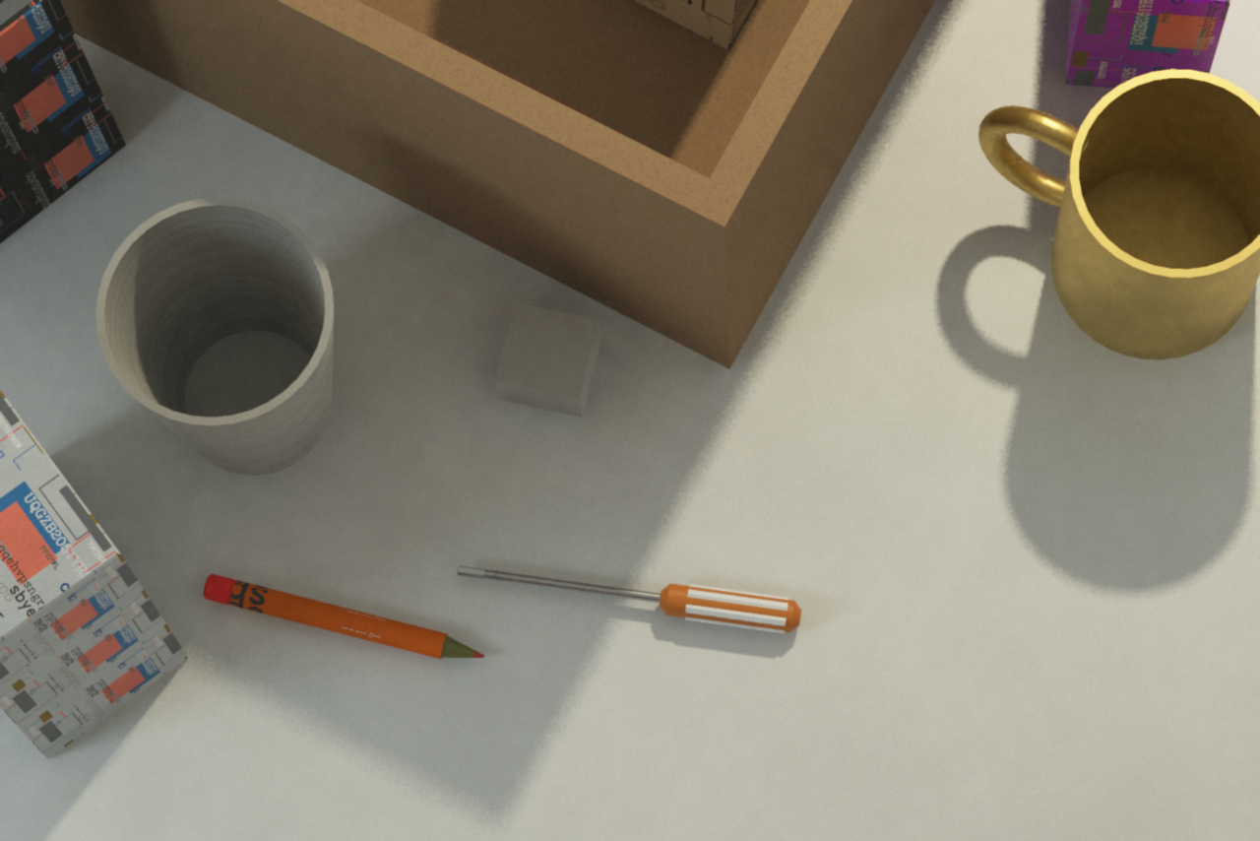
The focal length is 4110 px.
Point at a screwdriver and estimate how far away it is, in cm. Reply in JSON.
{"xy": [680, 601], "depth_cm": 149.1}
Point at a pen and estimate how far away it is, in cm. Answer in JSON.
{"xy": [335, 618], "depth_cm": 149.6}
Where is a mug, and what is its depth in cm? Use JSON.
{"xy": [1153, 204], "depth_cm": 153.3}
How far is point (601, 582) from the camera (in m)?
1.506
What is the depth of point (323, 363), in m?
1.426
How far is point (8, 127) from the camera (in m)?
1.467
